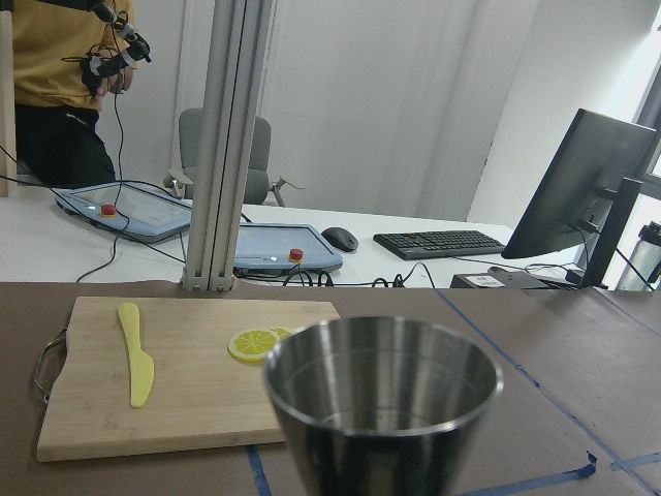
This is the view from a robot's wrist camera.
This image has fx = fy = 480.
- Point (602, 245) further away than point (26, 32)?
- No.
- I need to know if point (432, 76) is closer than 1 meter to the camera.
- No.
- Of point (457, 298) and point (289, 167), which is a longer way from the camera?
- Point (289, 167), I'd say.
- In this picture, how far from the camera is point (415, 52)?
- It's about 2.71 meters away.
- I want to know how far point (546, 472) is from the camera.
- The depth is 0.49 meters.
